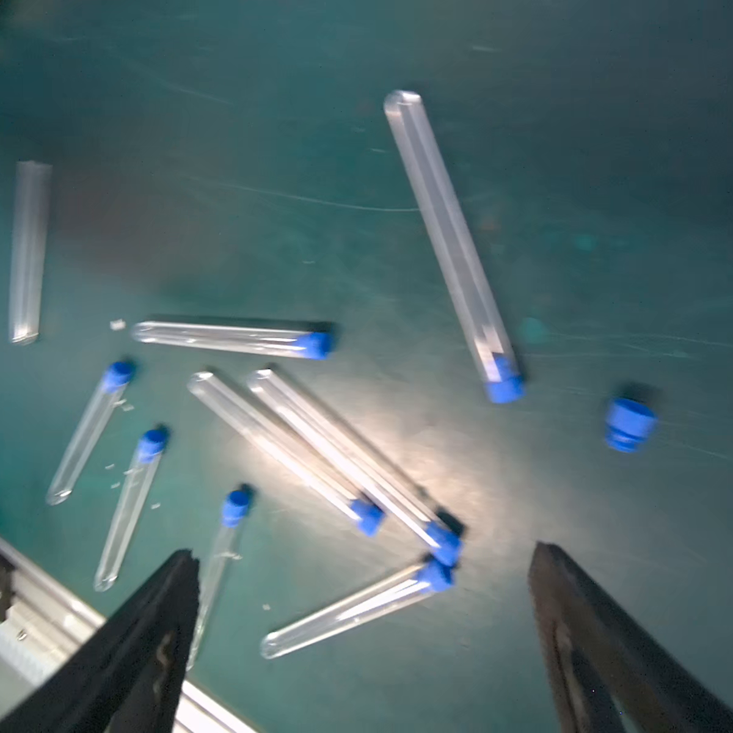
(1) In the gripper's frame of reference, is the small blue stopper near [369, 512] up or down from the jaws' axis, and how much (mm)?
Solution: It's 111 mm down.
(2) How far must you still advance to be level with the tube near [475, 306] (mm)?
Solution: About 140 mm, forward only.
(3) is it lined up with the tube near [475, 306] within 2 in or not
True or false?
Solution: false
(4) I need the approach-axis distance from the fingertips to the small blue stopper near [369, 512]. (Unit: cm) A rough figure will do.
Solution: Roughly 12 cm.
